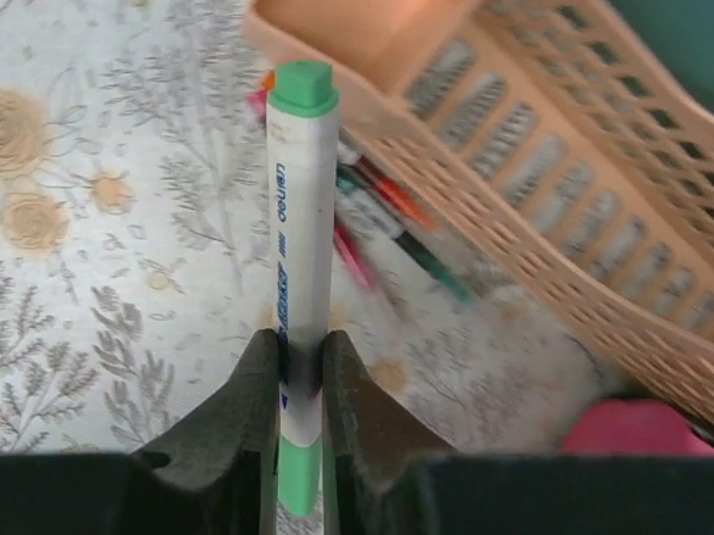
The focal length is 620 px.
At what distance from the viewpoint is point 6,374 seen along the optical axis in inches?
11.33

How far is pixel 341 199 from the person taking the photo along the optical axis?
12.45 inches

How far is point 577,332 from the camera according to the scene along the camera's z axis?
362mm

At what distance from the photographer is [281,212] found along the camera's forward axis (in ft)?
0.384

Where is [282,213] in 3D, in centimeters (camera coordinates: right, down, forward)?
(-1.4, -1.0, 11.7)

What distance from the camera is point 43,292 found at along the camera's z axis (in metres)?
0.286

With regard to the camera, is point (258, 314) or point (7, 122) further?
point (258, 314)

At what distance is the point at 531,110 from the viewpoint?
0.333m

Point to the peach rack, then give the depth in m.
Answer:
(611, 189), 0.353 m

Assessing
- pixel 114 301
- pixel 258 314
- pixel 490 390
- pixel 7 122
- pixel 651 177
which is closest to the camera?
pixel 7 122

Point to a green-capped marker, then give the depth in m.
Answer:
(301, 203), 0.115 m

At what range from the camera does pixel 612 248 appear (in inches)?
14.24

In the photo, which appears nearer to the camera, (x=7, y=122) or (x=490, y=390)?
(x=7, y=122)

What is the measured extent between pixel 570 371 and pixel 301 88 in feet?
1.027

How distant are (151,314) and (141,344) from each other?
1.6 centimetres

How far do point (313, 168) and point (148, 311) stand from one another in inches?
8.53

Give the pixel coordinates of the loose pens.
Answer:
(395, 225)

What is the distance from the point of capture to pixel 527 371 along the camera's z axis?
0.365 meters

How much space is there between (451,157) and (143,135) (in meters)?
0.146

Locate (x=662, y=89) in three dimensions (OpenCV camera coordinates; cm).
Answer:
(12.1, -7.1, 25.8)
